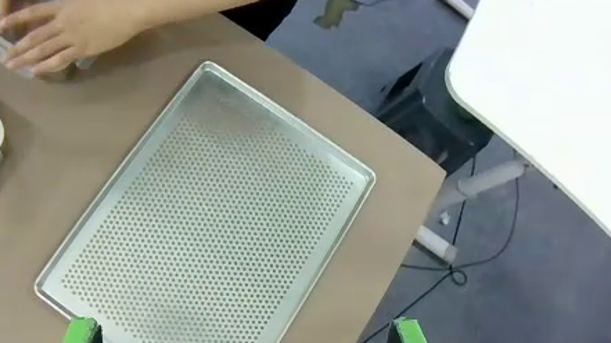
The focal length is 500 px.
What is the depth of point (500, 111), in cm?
79.0
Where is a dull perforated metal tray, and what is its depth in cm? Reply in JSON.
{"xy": [204, 245], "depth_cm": 66.2}
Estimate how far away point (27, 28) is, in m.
0.601
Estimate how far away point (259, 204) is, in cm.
68.7
